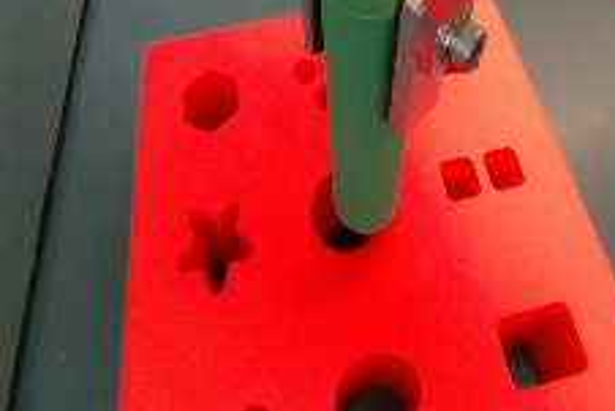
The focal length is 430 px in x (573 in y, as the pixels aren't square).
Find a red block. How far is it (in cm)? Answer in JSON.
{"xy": [496, 336], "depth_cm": 19.0}
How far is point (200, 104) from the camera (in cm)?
26.6
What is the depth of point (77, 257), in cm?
26.2
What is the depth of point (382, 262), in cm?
20.6
